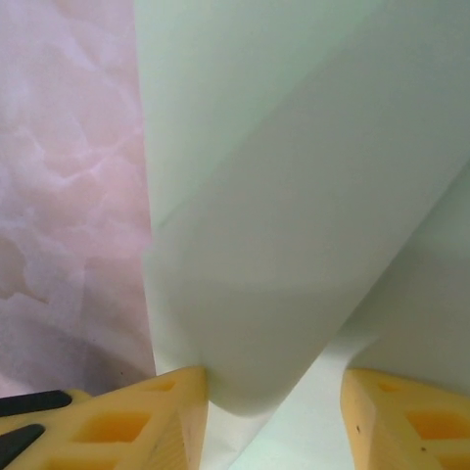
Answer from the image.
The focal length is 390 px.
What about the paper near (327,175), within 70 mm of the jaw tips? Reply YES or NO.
YES.
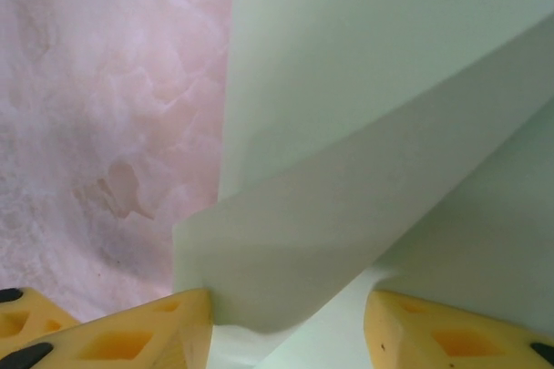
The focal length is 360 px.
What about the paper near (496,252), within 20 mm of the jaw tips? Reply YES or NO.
NO.
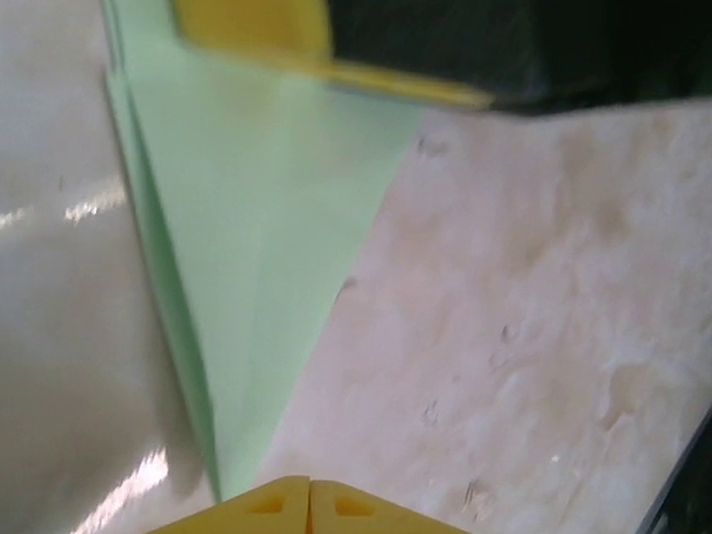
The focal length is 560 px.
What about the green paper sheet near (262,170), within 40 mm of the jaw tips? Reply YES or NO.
NO.
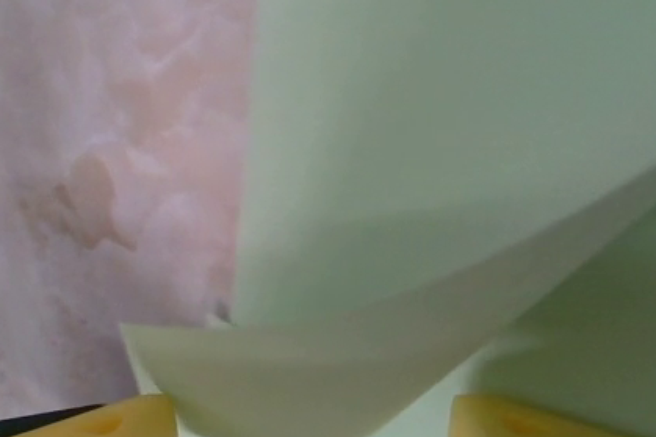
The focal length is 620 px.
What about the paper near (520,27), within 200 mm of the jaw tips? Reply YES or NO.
YES.
